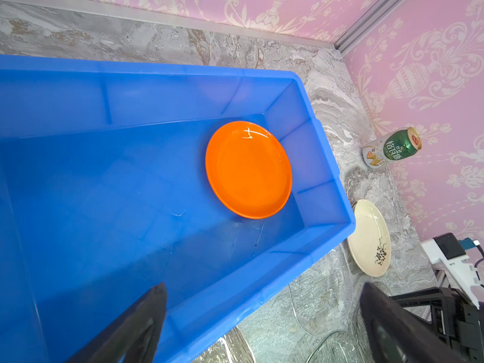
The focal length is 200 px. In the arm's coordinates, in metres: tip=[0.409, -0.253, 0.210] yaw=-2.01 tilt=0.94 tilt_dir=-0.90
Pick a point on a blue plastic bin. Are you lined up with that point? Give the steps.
Blue plastic bin: at (103, 217)
Going straight down, the gripper lands at: (179, 272)
Gap right in the picture: about -0.085 m
Gap up in the picture: about 0.054 m
Picture right, in the arm's axes = (cos(yaw), sin(yaw)) = (cos(-2.01), sin(-2.01)) = (-0.425, -0.905)
Picture up, in the arm's axes = (-sin(yaw), cos(yaw)) = (0.905, -0.425)
Move = gap right * picture right + gap up * picture up = -0.085 * (-0.425, -0.905) + 0.054 * (0.905, -0.425) = (0.085, 0.054) m
Goal = tip + move = (0.409, -0.253) + (0.085, 0.054) = (0.494, -0.199) m
Distance to move = sqrt(0.085^2 + 0.054^2) = 0.101 m
Lined up (within 0.02 m)? 0.101 >= 0.02, so no
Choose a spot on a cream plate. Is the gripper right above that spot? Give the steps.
Cream plate: at (369, 241)
Going straight down, the gripper lands at: (179, 272)
Gap right in the picture: about 0.402 m
Gap up in the picture: about 0.047 m
Picture right, in the arm's axes = (cos(yaw), sin(yaw)) = (cos(-2.01), sin(-2.01)) = (-0.425, -0.905)
Picture up, in the arm's axes = (-sin(yaw), cos(yaw)) = (0.905, -0.425)
Move = gap right * picture right + gap up * picture up = 0.402 * (-0.425, -0.905) + 0.047 * (0.905, -0.425) = (-0.128, -0.384) m
Goal = tip + move = (0.409, -0.253) + (-0.128, -0.384) = (0.281, -0.637) m
Distance to move = sqrt((-0.128)^2 + (-0.384)^2) = 0.405 m
Lined up (within 0.02 m)? 0.405 >= 0.02, so no
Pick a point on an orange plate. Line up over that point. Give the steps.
Orange plate: at (248, 168)
Going straight down, the gripper lands at: (179, 272)
Gap right in the picture: about 0.084 m
Gap up in the picture: about 0.140 m
Picture right, in the arm's axes = (cos(yaw), sin(yaw)) = (cos(-2.01), sin(-2.01)) = (-0.425, -0.905)
Picture up, in the arm's axes = (-sin(yaw), cos(yaw)) = (0.905, -0.425)
Move = gap right * picture right + gap up * picture up = 0.084 * (-0.425, -0.905) + 0.140 * (0.905, -0.425) = (0.091, -0.136) m
Goal = tip + move = (0.409, -0.253) + (0.091, -0.136) = (0.500, -0.389) m
Distance to move = sqrt(0.091^2 + (-0.136)^2) = 0.164 m
Lined up to begin with (within 0.02 m)? 0.164 >= 0.02, so no
